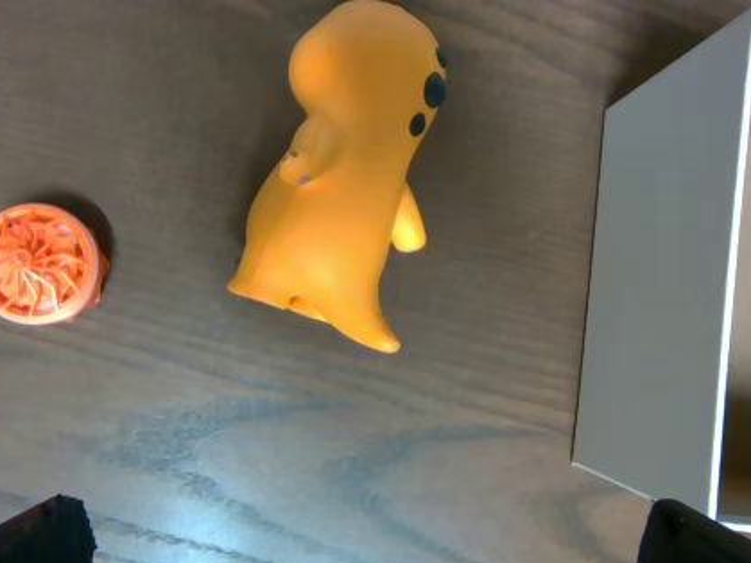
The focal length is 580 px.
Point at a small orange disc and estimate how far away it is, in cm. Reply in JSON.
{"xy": [40, 266], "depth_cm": 24.6}
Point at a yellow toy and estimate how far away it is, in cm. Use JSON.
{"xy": [336, 207], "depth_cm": 22.0}
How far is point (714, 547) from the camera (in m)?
0.075
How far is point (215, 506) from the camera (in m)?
0.279
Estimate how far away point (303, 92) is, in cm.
23.9
